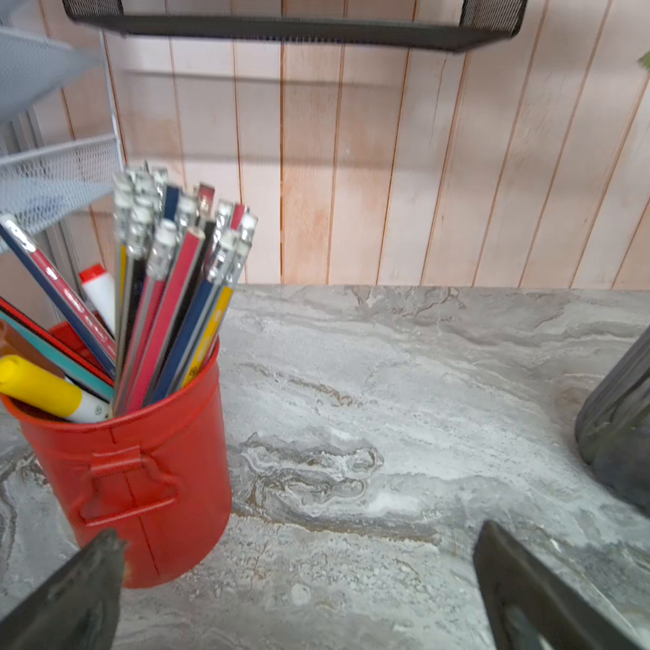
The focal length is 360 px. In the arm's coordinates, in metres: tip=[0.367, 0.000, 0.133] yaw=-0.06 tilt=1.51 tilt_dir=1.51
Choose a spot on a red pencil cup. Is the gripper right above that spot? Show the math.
Red pencil cup: pixel (137, 467)
Where the gripper would land: below the picture
Error right in the picture ≈ -0.065 m
Error up in the picture ≈ 0.045 m
Picture right, in the arm's axes = (cos(yaw), sin(yaw)) = (cos(-0.06), sin(-0.06)) = (0.998, -0.060)
Picture up, in the arm's axes = (-sin(yaw), cos(yaw)) = (0.060, 0.998)
Move = error right · picture right + error up · picture up = -0.065 · (0.998, -0.060) + 0.045 · (0.060, 0.998) = (-0.062, 0.049) m
Target = tip + move = (0.367, 0.000) + (-0.062, 0.049) = (0.305, 0.049) m
Length of the move = √((-0.062)² + 0.049²) = 0.079 m
Lined up (within 0.02 m)? 0.079 ≥ 0.02, so no
